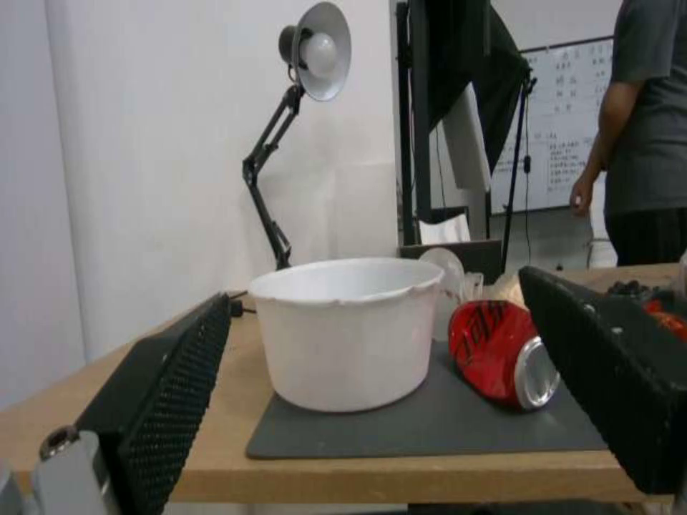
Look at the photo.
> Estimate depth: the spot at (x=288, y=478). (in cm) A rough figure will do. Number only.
27
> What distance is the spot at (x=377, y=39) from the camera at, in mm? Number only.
856
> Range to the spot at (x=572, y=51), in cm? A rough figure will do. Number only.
244
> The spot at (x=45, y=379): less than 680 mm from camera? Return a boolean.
False
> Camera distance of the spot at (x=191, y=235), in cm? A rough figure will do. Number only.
95
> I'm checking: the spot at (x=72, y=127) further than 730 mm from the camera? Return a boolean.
True
